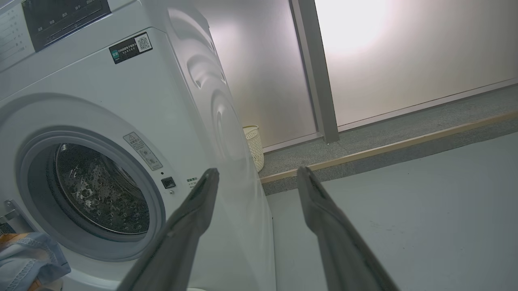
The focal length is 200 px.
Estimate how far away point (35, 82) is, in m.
0.325
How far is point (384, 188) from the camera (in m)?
0.908
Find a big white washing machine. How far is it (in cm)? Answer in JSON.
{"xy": [119, 121], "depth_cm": 35.6}
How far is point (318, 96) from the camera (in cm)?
120.3
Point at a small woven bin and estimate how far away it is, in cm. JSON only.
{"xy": [251, 129], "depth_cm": 107.2}
